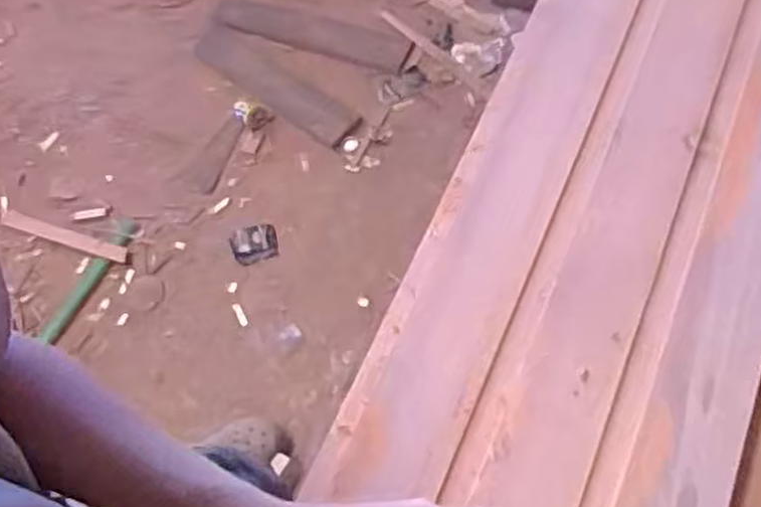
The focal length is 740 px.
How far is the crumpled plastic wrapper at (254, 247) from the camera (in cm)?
171.0
